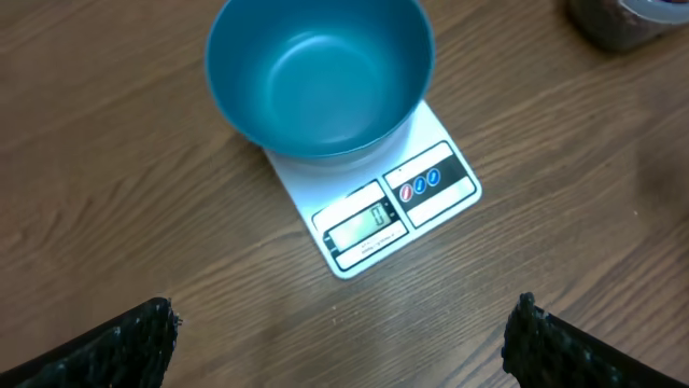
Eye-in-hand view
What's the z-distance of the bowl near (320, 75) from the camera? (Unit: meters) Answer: 0.32
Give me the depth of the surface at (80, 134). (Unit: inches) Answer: 14
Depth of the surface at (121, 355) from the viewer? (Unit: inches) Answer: 3
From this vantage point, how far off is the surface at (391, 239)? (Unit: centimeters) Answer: 30
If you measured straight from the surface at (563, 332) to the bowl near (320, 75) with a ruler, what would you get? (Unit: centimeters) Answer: 29
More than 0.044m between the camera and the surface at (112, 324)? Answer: Yes.
